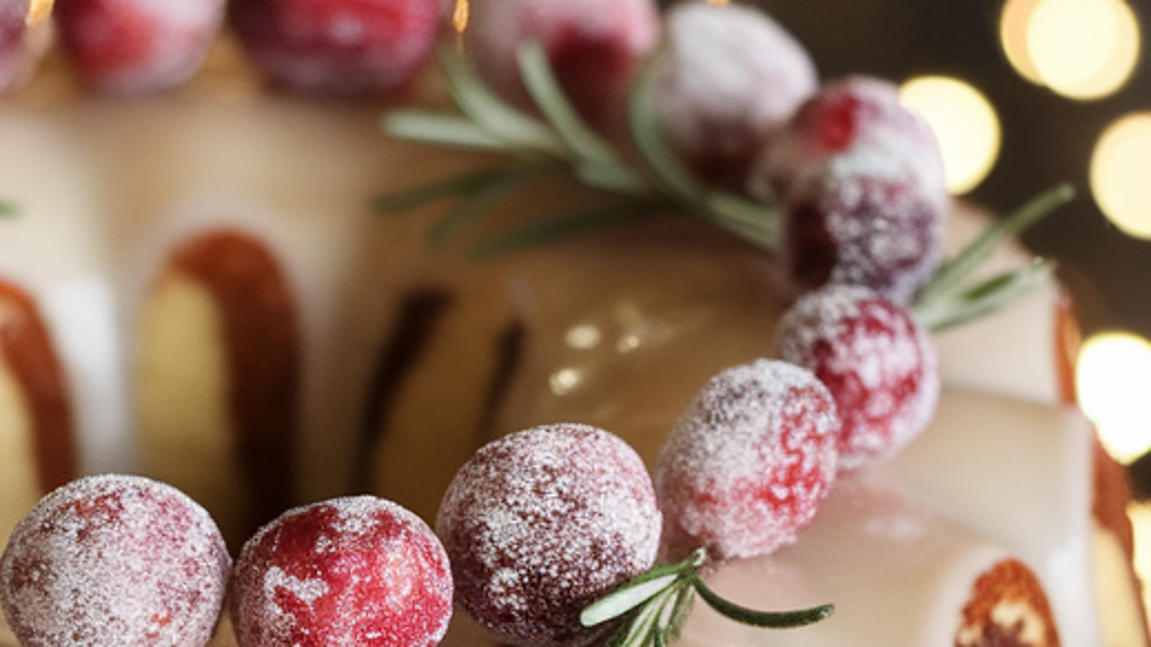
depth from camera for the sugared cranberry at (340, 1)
51.5 cm
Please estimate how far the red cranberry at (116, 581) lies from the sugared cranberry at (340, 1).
12.7 cm
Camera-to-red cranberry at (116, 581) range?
40.4 cm
